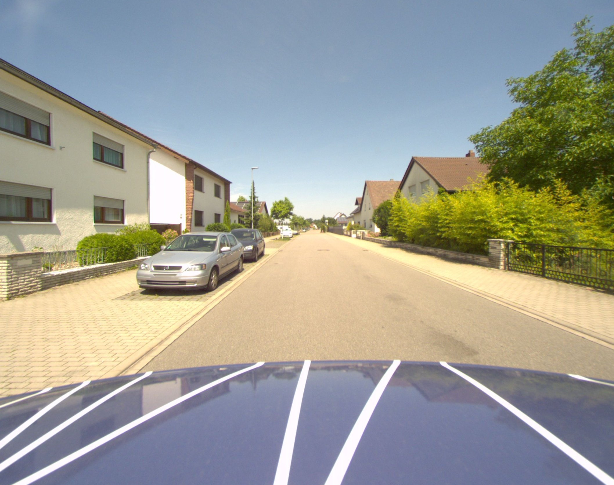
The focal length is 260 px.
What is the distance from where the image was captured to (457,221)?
11.3 metres

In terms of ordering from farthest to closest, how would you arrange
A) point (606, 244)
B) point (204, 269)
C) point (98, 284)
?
1. point (606, 244)
2. point (98, 284)
3. point (204, 269)

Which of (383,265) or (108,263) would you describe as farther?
(383,265)

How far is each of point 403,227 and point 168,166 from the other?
57.3ft

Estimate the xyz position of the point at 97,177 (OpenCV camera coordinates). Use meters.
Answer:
(-9.34, -2.90, 11.67)

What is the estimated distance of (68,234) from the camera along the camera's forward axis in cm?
1040

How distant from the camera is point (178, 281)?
5.82 m

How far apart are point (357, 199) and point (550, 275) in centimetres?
4378

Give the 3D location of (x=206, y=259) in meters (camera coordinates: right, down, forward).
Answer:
(-2.52, 0.42, 6.66)

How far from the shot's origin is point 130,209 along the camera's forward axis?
1390 centimetres

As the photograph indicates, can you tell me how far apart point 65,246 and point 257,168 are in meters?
20.4

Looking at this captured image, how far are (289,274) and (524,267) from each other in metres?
8.15

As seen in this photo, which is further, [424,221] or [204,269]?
[424,221]

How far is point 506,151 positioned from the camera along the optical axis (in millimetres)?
15083

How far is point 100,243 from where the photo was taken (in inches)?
339

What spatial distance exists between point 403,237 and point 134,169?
54.9ft

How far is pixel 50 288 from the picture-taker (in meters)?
6.63

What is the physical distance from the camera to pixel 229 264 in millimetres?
7668

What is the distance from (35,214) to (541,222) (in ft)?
57.5

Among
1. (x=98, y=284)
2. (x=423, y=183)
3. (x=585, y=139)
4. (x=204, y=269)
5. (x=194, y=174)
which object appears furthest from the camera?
(x=423, y=183)

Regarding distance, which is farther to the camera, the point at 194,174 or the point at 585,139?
the point at 194,174

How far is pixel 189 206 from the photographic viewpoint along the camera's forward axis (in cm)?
1984

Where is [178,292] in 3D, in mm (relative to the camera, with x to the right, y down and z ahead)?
(-2802, 1091, 5869)
